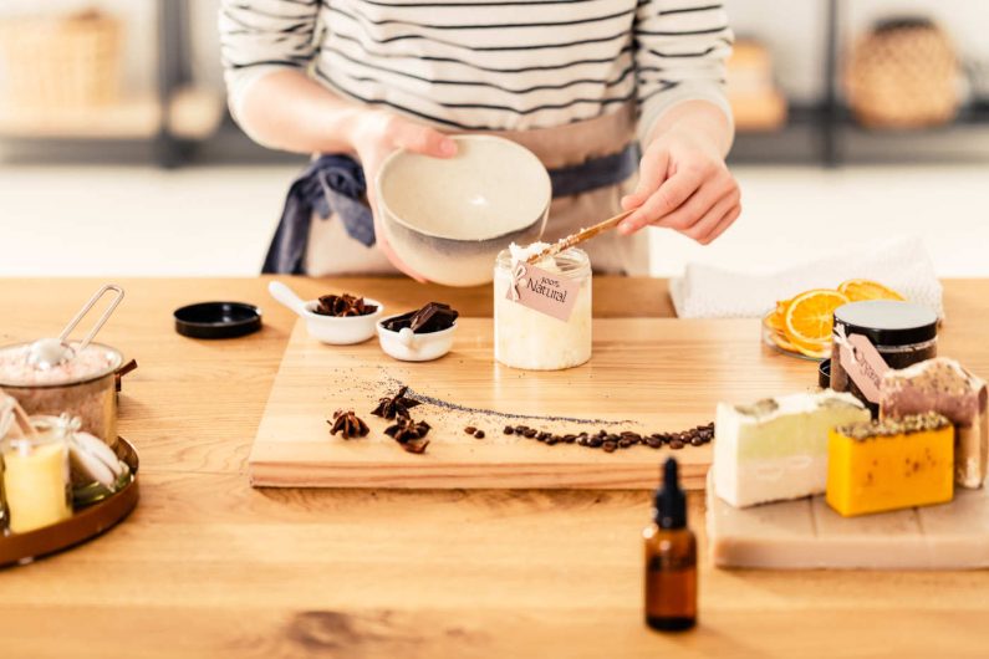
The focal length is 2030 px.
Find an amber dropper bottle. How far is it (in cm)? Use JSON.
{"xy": [671, 560], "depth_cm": 125.2}
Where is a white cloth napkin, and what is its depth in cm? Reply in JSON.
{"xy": [804, 276], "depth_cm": 181.8}
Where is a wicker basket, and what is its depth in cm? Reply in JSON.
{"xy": [903, 76], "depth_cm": 430.0}
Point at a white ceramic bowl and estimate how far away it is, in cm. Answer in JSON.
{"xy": [462, 207], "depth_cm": 177.6}
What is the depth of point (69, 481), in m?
1.36
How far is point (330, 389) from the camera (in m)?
1.58
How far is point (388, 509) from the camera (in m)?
1.41
